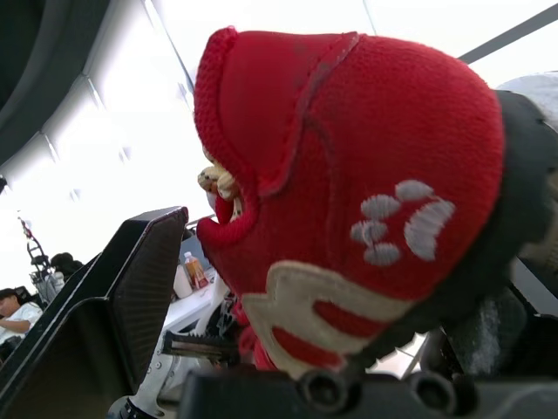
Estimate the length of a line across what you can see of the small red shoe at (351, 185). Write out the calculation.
Real size ≈ 7.5 cm
Endpoints: (324, 35), (383, 354)
Size in pixels = √((383 − 324)² + (354 − 35)²) = 324 px
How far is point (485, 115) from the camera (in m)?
0.06
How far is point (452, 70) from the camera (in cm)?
6.2
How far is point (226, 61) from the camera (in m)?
0.07
